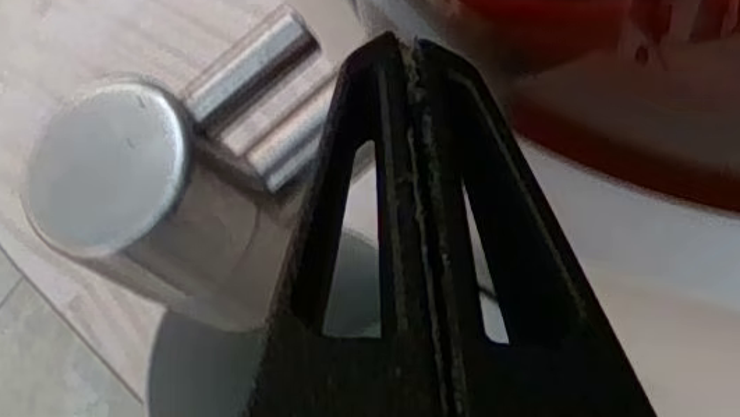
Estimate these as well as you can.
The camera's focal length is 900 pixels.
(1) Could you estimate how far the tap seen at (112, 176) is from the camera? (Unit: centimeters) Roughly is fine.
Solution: Around 12 cm.
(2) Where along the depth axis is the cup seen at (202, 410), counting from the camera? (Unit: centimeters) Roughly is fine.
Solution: Approximately 23 cm.
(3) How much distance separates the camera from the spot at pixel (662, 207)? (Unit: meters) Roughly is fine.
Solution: Maybe 0.12 m.
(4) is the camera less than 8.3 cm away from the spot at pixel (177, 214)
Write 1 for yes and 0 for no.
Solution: 0
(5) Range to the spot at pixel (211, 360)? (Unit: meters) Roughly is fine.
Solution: I'd say 0.23 m.
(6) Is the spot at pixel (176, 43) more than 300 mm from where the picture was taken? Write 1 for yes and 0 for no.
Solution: 1
